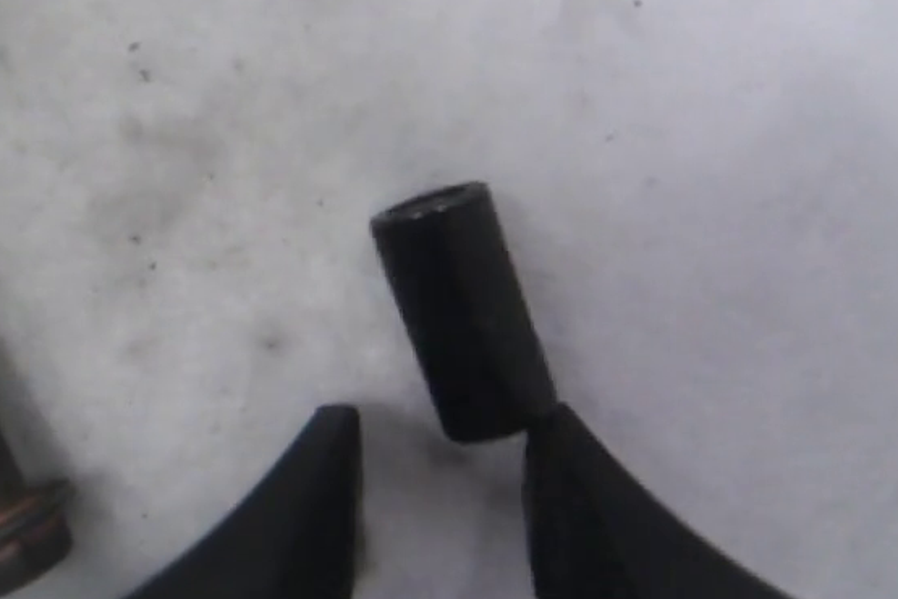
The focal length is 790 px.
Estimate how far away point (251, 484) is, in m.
0.125
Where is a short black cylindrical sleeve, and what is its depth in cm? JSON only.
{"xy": [465, 308], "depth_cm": 10.8}
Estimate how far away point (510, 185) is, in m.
0.121
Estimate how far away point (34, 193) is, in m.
0.116
